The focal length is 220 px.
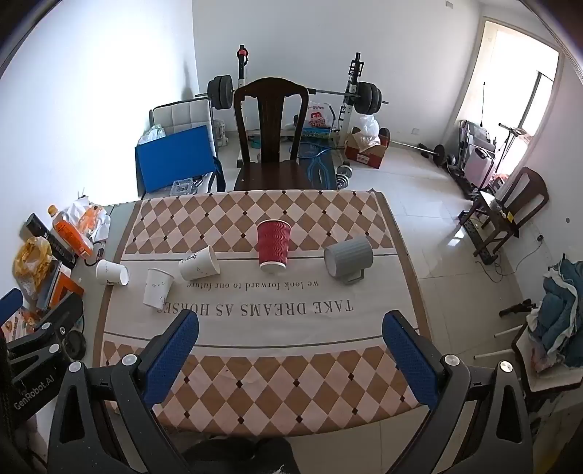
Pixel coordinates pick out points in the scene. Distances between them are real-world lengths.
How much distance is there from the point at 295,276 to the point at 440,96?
2.903 meters

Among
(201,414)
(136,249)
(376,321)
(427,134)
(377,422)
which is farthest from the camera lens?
(427,134)

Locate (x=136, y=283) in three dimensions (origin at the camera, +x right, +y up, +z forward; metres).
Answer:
(-0.433, -0.100, 0.525)

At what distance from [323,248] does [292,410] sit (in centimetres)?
42.3

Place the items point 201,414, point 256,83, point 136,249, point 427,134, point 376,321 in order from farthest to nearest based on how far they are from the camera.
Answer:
1. point 427,134
2. point 256,83
3. point 136,249
4. point 376,321
5. point 201,414

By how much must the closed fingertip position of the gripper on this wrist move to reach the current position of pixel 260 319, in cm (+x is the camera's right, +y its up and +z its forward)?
(-6.8, -13.0, 37.2)

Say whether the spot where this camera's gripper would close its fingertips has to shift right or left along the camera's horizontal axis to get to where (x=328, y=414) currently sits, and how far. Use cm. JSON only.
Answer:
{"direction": "right", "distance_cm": 8.2}

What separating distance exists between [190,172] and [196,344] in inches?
41.14

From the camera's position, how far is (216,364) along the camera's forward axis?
435mm

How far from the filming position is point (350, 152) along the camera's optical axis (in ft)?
6.892

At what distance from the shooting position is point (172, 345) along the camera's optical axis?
83 mm

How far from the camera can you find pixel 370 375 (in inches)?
17.02

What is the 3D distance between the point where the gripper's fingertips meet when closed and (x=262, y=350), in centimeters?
38.8

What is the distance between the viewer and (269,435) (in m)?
0.350

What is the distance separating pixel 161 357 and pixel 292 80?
2450mm

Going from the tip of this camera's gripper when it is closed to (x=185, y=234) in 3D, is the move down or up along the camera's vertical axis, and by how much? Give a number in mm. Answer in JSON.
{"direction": "up", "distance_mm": 77}

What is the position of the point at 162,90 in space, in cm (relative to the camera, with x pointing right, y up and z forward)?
(-91.1, 112.7, 112.2)

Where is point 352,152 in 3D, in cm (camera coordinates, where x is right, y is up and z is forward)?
(64.0, 96.6, 208.9)

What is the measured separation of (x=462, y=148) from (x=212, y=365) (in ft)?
10.828

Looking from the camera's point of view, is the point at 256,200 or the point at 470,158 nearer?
the point at 256,200

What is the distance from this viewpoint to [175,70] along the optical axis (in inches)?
47.11

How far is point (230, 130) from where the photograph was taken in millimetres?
2262

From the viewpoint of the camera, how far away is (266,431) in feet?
1.164

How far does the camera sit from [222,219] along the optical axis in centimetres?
66.2

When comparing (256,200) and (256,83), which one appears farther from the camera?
(256,83)

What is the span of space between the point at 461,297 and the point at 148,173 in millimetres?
2297

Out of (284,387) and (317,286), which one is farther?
(317,286)
